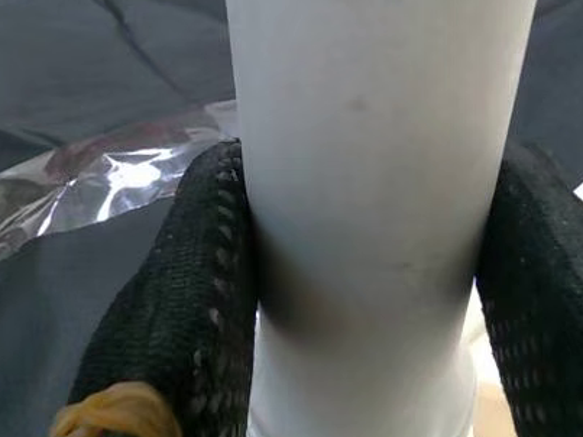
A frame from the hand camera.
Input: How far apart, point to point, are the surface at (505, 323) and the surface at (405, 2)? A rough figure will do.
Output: 4 cm
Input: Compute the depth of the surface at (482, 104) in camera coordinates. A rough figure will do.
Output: 6 cm
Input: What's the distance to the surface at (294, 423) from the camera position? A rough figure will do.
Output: 10 cm
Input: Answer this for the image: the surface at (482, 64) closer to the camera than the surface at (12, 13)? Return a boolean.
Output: True
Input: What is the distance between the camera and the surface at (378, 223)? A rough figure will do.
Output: 7 cm
